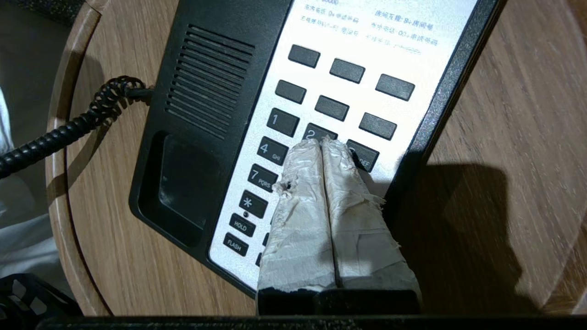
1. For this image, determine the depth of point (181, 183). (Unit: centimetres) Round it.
18
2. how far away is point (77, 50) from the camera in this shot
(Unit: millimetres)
245
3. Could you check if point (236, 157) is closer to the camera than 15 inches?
Yes
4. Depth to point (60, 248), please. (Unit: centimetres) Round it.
24
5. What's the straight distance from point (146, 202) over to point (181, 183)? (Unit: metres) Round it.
0.03
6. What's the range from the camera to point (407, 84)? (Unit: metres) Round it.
0.12
